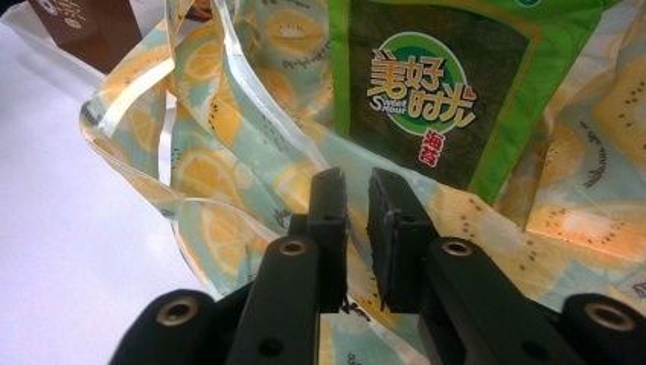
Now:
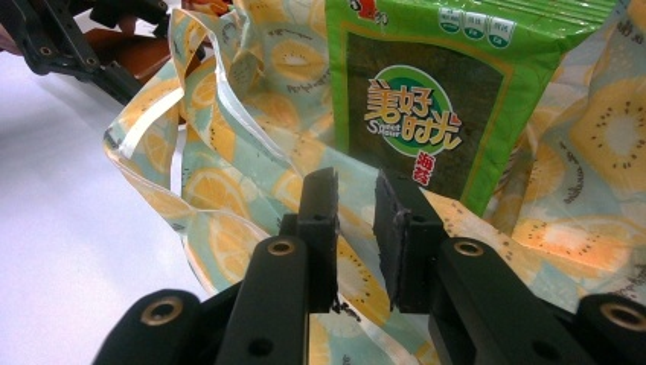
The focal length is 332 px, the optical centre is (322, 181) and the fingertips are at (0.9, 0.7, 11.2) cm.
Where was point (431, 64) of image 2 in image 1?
[444, 29]
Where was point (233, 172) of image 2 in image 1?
[227, 155]
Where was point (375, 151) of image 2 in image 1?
[378, 130]
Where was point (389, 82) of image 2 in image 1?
[395, 53]
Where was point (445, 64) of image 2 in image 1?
[461, 29]
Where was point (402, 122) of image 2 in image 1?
[409, 97]
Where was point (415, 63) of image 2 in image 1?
[425, 29]
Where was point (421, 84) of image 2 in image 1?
[432, 53]
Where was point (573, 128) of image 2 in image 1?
[597, 105]
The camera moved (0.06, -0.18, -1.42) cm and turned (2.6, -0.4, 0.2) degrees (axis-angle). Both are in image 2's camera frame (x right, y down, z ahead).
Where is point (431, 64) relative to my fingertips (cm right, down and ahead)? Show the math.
In image 1: (444, 29)
Lens distortion: small
With the camera's turn undone = (444, 29) rotated by (-2.6, 0.4, -0.2) degrees = (444, 46)
Shift in y = 46 - 64 = -18 px
Pixels from centre = 46 - 181 = -135 px
Depth = (focal length * move down - pixels from centre * move ahead) / shift = (332 * (-0.18) - (-135) * (-1.42)) / (-18) = (-59.76 - 191.7) / (-18) = -251.46 / (-18) = 14.0 cm
Right of the camera = (x - centre x) * depth / focal length = (431 - 322) * 14.0 / 332 = 4.6 cm
Down from the camera = (y - centre y) * depth / focal length = (64 - 181) * 14.0 / 332 = -4.9 cm
From the fingertips = (right, down, depth) - fingertips = (4.6, -4.9, 14.0) - (0.9, 0.7, 11.2) = (3.7, -5.6, 2.8) cm
Between the fingers? no
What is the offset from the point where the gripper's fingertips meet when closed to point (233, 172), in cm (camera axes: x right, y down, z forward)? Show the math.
In image 1: (227, 155)
Lens distortion: small
With the camera's turn undone = (227, 155) rotated by (-2.6, 0.4, -0.2) degrees = (230, 170)
Shift in x = 230 - 233 = -3 px, too small to triangulate
Depth by eye ≈ 15.9 cm
Right of the camera = (x - centre x) * depth / focal length = (233 - 322) * 15.9 / 332 = -4.3 cm
Down from the camera = (y - centre y) * depth / focal length = (172 - 181) * 15.9 / 332 = -0.4 cm
From the fingertips = (right, down, depth) - fingertips = (-4.3, -0.4, 15.9) - (0.9, 0.7, 11.2) = (-5.2, -1.1, 4.7) cm
Between the fingers? no
